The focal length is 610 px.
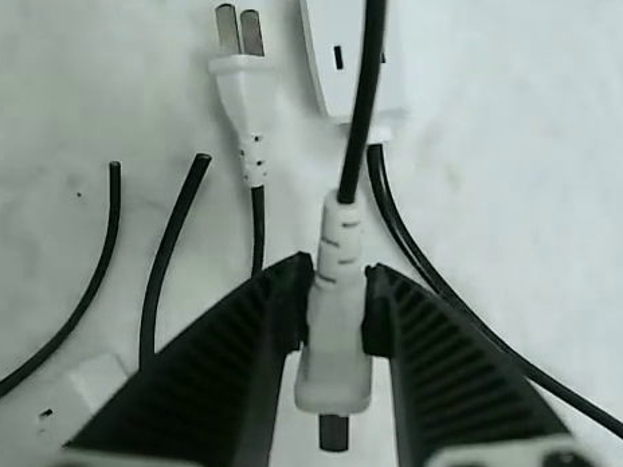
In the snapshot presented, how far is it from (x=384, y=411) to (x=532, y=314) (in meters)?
0.06

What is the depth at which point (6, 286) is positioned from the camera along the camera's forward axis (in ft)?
0.74

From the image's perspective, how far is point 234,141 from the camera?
0.649 feet

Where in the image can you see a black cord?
[367, 40]

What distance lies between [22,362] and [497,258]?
17.2cm

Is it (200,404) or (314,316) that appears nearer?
(200,404)

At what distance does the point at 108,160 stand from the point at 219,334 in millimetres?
120

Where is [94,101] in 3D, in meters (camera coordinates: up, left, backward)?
(0.044, 0.071, -0.205)

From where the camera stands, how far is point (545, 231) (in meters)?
0.18

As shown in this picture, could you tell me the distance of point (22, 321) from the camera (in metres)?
0.23

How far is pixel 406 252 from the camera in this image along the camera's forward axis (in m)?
0.19

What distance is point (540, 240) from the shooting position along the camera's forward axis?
18.4 cm

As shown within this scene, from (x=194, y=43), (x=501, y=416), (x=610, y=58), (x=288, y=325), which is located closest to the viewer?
(x=501, y=416)

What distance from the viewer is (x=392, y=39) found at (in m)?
0.16

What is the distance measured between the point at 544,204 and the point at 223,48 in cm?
10.6

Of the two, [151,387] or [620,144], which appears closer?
[151,387]

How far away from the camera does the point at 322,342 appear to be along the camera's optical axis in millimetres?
129

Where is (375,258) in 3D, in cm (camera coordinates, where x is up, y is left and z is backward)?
(-0.8, -2.1, -19.6)

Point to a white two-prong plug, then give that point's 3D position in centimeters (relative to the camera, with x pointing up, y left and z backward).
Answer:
(330, 350), at (-2.4, -0.4, -12.9)
